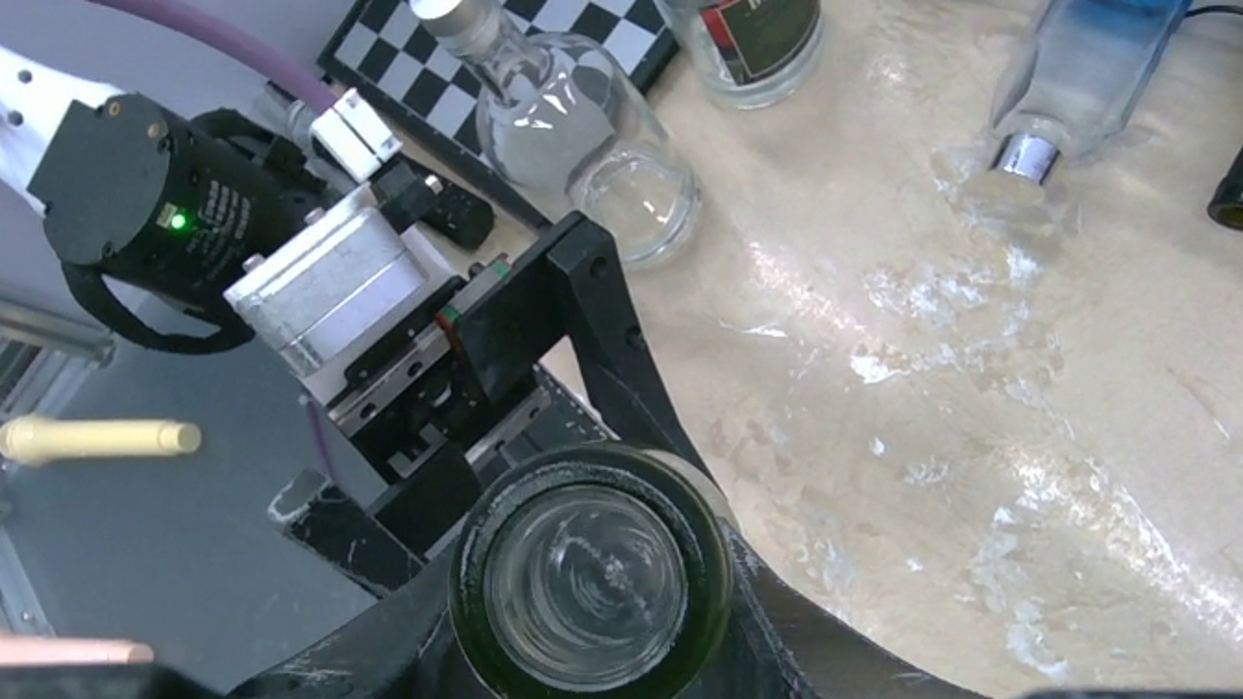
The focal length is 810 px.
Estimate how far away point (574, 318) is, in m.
0.281
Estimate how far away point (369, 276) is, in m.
0.202
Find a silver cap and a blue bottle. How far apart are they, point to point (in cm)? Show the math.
Silver cap: at (1029, 156), depth ≈ 40.5 cm
Blue bottle: at (1088, 56), depth ≈ 39.3 cm
Gap in the image plane ≈ 5.2 cm
Depth gap = 40.5 − 39.3 = 1.2 cm
Distance = √(gap in the image plane² + depth gap²) = √(5.2² + 1.2²) = 5.3 cm
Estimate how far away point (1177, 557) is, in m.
0.403
